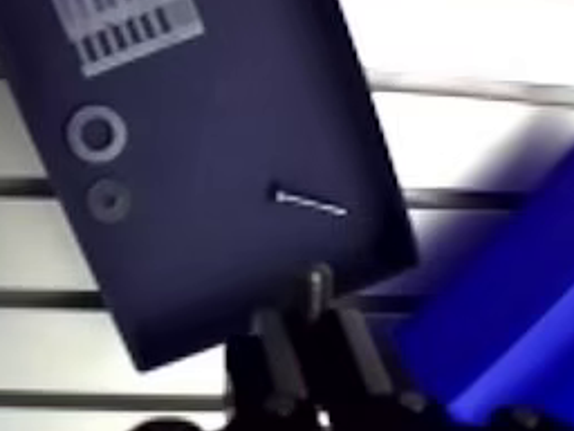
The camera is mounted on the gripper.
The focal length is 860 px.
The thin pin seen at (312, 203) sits 0.356 meters from the camera.
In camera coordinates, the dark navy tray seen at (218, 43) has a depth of 0.335 meters.
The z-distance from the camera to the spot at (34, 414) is 0.373 meters.
